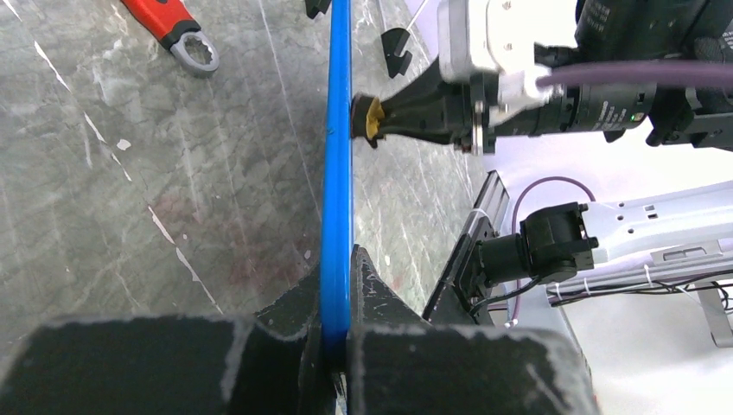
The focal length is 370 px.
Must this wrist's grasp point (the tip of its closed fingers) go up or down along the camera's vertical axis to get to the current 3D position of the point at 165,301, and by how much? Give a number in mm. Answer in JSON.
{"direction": "down", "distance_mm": 32}

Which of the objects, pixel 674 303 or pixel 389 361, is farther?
pixel 674 303

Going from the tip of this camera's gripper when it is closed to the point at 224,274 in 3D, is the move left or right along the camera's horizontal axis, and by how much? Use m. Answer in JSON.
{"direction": "left", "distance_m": 0.082}

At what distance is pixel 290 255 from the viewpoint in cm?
27.8

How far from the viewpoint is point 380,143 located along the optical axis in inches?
17.14

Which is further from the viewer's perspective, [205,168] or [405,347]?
[205,168]

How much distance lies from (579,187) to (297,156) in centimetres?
61.3

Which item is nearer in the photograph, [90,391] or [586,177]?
[90,391]

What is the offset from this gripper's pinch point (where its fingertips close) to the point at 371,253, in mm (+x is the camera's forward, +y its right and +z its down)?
(207, 11, 24)

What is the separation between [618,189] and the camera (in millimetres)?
684

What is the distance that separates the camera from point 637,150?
64.2 centimetres

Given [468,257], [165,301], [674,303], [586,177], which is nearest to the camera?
[165,301]

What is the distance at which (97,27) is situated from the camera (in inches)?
8.49

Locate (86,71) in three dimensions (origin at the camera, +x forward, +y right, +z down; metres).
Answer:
(0.203, -0.154, -0.076)

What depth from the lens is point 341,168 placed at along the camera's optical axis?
0.347 ft

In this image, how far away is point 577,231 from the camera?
44.0cm

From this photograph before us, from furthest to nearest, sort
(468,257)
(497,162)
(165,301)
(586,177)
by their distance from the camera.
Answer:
(497,162)
(586,177)
(468,257)
(165,301)

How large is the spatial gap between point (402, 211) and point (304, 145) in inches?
5.81

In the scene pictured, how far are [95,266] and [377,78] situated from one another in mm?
387

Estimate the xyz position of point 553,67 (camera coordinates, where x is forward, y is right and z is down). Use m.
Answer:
(0.251, 0.128, -0.097)

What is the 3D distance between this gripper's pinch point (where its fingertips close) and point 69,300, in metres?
0.132

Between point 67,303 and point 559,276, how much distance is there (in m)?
0.473

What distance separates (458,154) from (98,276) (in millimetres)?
551

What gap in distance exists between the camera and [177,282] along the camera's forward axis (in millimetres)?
208

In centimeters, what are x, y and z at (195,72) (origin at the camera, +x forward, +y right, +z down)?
(25.6, -11.7, -9.5)

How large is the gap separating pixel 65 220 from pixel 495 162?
2.393 feet

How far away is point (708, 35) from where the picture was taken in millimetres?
212
